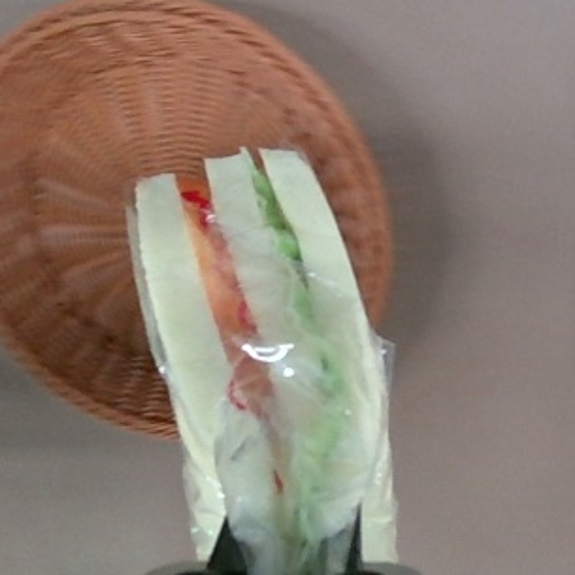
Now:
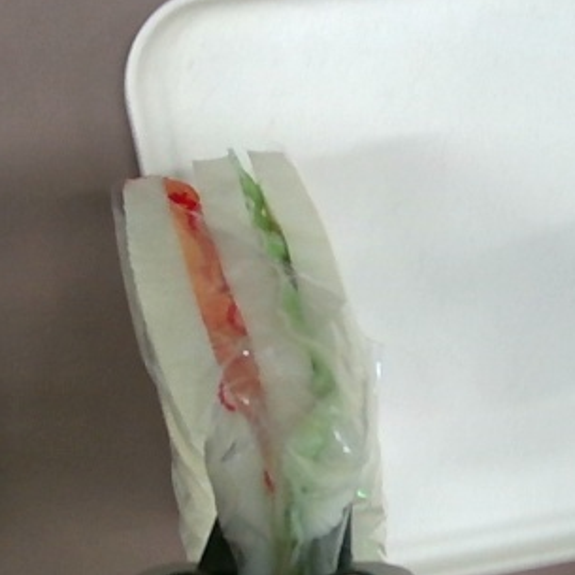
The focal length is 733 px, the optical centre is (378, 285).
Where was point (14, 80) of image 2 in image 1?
[540, 50]
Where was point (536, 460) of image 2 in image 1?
out of view
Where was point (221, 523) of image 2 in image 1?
on the gripper
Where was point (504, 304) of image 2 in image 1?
out of view
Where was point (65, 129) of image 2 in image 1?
[562, 80]
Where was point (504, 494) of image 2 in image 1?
out of view
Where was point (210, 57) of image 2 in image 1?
out of view
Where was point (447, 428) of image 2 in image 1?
out of view
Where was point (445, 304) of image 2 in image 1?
out of view
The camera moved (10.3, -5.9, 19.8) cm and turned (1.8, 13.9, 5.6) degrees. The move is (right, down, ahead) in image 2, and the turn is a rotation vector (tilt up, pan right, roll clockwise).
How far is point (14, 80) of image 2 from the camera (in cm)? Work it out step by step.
Match in image 1: (540, 50)
Lens distortion: small
Corrected for the turn = (540, 50) rotated by (-1.8, -13.9, -5.6) degrees = (337, 74)
Disparity in x = 337 - 14 = 323 px
Pixels from centre = 337 - 378 = -41 px
Depth = (focal length * move right - pixels from centre * move ahead) / disparity = (733 * 10.3 - (-41) * 19.8) / 323 = (7549.9 - (-811.8)) / 323 = 8361.7 / 323 = 25.9 cm
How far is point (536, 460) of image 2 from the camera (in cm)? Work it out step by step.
Match in image 1: out of view, so can't triangulate
Depth by eye ~ 34.1 cm
